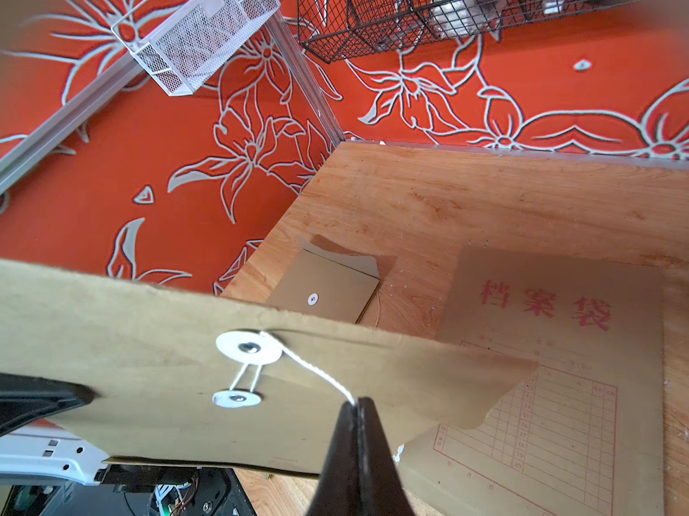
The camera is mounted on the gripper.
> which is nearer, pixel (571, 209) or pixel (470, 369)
pixel (470, 369)
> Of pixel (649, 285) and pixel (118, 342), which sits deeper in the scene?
pixel (649, 285)
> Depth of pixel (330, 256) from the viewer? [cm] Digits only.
63.6
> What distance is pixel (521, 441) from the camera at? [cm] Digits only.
32.3
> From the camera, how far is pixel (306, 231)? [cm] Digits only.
73.0
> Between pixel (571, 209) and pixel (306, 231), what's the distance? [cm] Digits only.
53.8
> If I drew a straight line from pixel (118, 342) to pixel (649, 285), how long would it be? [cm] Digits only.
50.9
